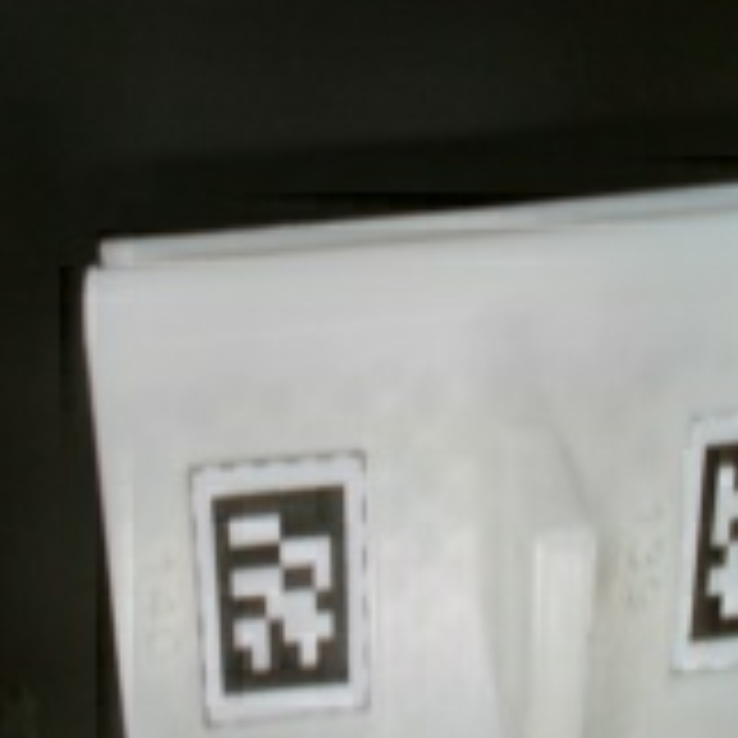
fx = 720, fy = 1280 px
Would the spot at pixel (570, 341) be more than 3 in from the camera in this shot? yes
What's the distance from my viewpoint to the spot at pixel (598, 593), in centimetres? Roughly 11.3 cm from the viewpoint.
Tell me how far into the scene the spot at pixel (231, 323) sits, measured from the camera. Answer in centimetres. Roughly 10.2 cm from the viewpoint.
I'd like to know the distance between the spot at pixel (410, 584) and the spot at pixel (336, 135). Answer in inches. They're about 1.6 in apart.
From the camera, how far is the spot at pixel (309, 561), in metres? 0.109 m.
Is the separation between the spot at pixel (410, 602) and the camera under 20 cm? yes
